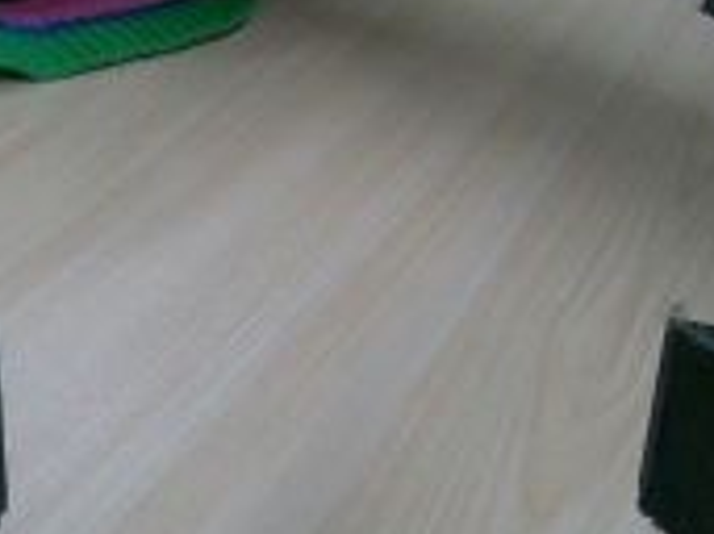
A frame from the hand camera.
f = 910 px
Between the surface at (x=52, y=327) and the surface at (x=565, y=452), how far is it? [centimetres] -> 12.1
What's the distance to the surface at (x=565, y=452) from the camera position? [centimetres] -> 21.6
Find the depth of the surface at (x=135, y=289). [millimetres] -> 206
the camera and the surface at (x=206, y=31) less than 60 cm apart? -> Yes.
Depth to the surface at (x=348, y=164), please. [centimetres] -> 26.8
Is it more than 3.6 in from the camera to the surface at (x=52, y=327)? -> Yes.
